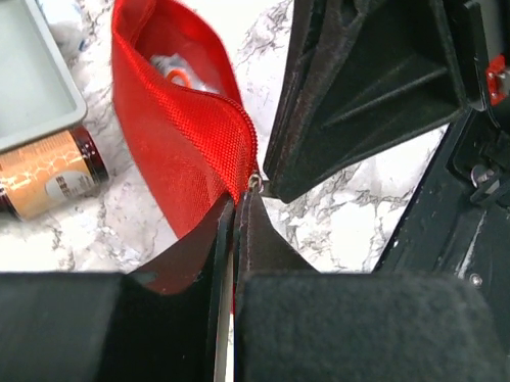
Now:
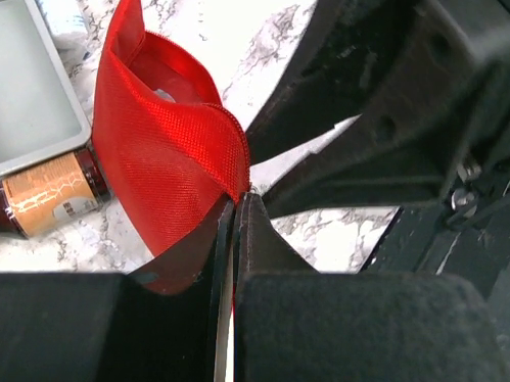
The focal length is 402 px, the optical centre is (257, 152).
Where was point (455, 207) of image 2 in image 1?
[476, 185]
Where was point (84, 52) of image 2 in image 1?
[80, 42]
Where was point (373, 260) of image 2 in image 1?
[395, 244]
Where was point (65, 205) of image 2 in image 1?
[59, 179]
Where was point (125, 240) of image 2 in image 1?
[124, 227]
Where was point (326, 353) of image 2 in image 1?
on the gripper
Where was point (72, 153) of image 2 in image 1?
[66, 130]
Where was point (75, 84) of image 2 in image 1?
[71, 74]
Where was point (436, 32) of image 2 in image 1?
moved
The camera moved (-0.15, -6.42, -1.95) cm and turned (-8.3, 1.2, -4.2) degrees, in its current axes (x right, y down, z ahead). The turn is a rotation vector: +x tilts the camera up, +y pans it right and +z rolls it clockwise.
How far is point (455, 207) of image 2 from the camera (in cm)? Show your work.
Match in image 1: (476, 185)
Lens distortion: small
Without the rotation = (476, 185) rotated by (8.3, -1.2, 4.2) degrees = (463, 142)
Shift in y = 142 - 207 = -65 px
Pixels from centre = 142 - 152 = -10 px
Depth = (focal length × move down - pixels from centre × move ahead) / shift = (402 × (-6.42) - (-10) × (-1.95)) / (-65) = (-2580.84 - 19.5) / (-65) = -2600.34 / (-65) = 40.0 cm
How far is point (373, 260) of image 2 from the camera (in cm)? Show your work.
Match in image 1: (395, 244)
Lens distortion: small
Without the rotation = (395, 244) rotated by (8.3, -1.2, 4.2) degrees = (378, 193)
Shift in y = 193 - 260 = -67 px
Pixels from centre = 193 - 152 = 41 px
Depth = (focal length × move down - pixels from centre × move ahead) / shift = (402 × (-6.42) - 41 × (-1.95)) / (-67) = (-2580.84 - (-79.95)) / (-67) = -2500.89 / (-67) = 37.3 cm
